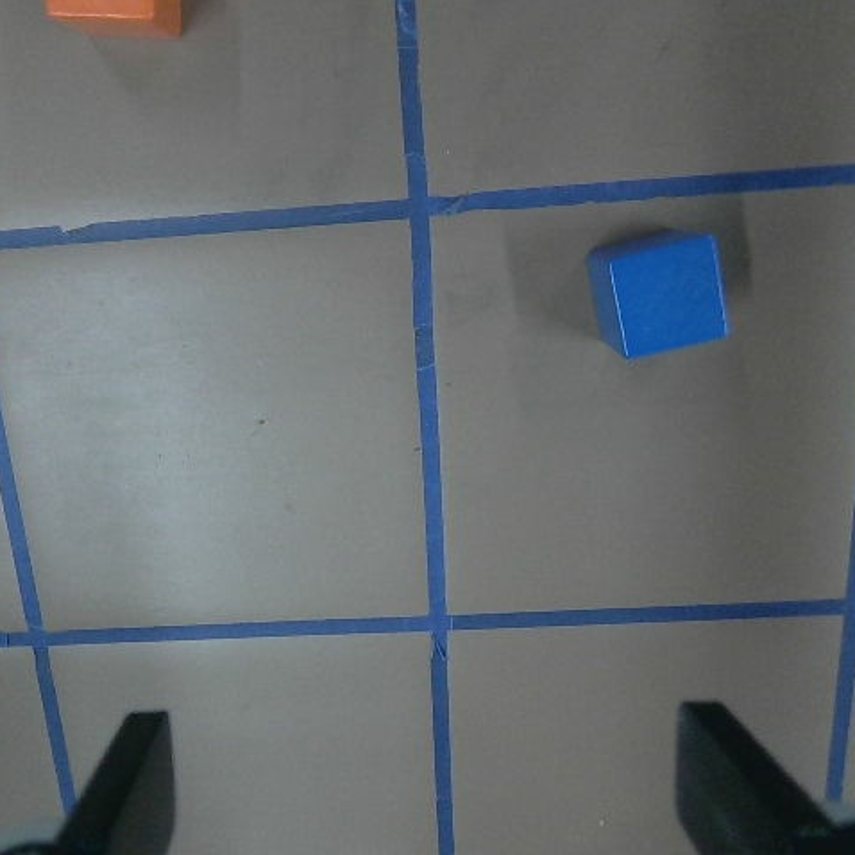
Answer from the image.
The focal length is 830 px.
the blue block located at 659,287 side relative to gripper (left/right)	Right
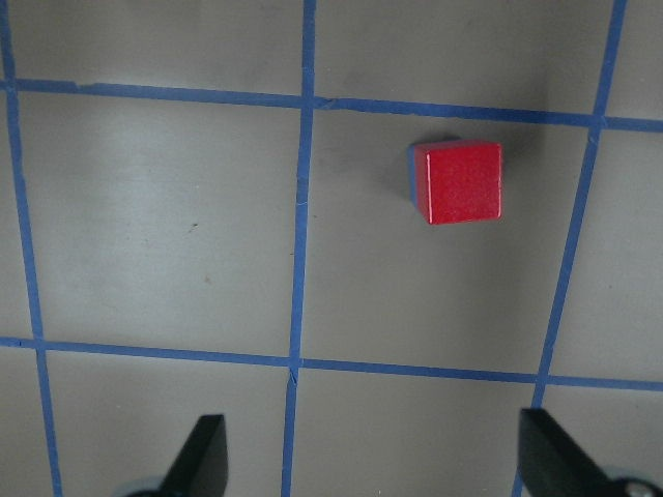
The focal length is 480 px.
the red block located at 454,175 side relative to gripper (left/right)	Right
